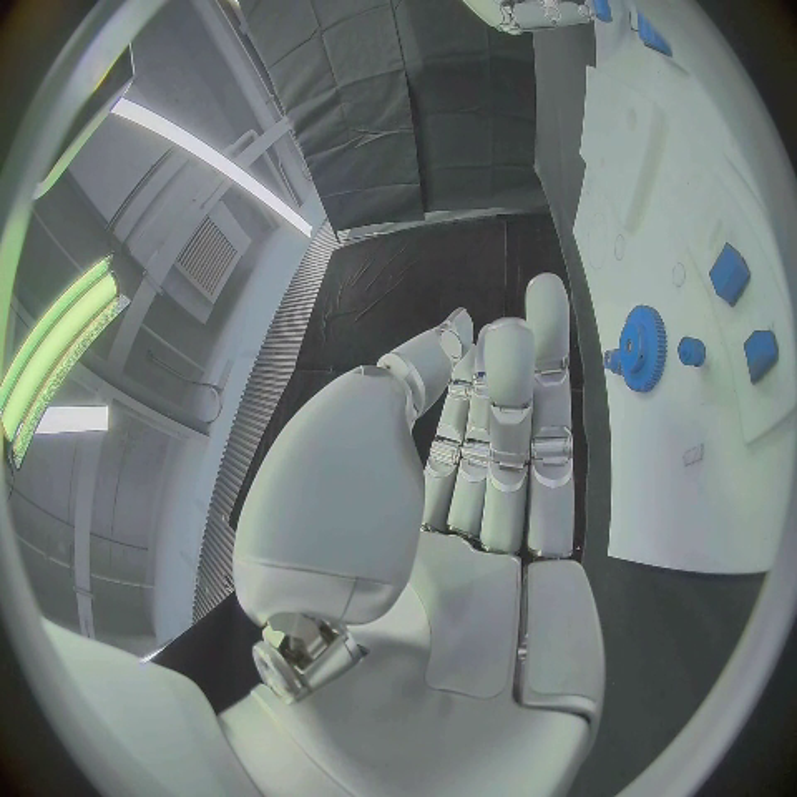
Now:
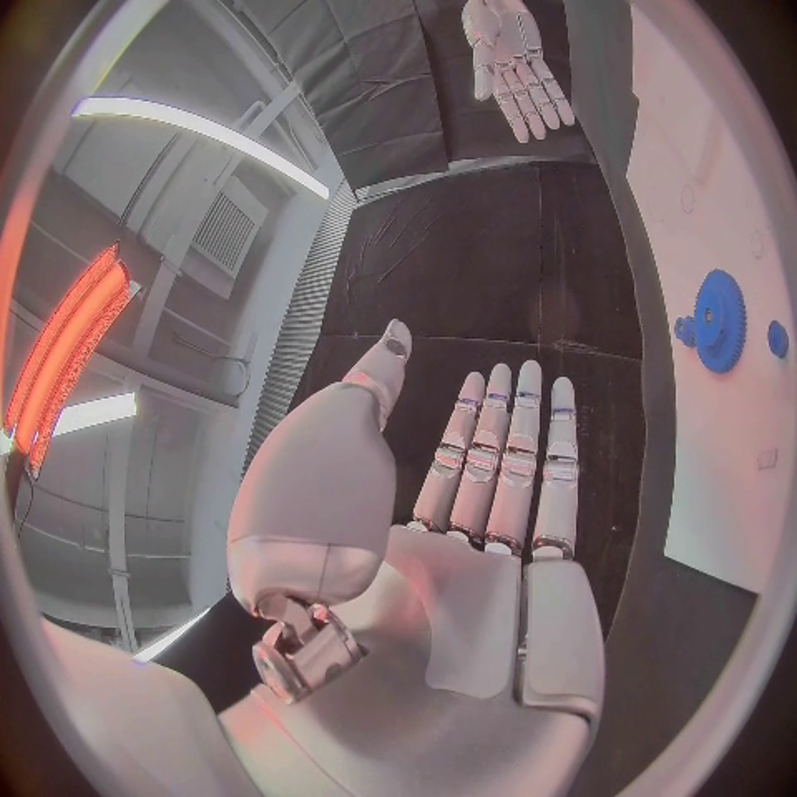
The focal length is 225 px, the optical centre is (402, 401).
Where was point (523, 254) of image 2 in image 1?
[489, 300]
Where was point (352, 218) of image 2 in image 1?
[332, 258]
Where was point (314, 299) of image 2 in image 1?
[291, 333]
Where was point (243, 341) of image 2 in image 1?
[217, 367]
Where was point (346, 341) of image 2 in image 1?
[321, 376]
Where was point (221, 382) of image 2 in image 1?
[193, 408]
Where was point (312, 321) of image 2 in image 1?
[288, 354]
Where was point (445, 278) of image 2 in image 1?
[417, 320]
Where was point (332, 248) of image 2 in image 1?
[311, 284]
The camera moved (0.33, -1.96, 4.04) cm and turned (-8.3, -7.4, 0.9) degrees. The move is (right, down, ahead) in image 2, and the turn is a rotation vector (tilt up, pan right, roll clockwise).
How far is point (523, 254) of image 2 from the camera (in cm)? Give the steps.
Match in image 1: (489, 300)
Lens distortion: too large to triangulate
Depth ≈ 69.3 cm
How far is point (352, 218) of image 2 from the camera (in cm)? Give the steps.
Match in image 1: (332, 258)
Lens distortion: too large to triangulate
Depth ≈ 128.1 cm
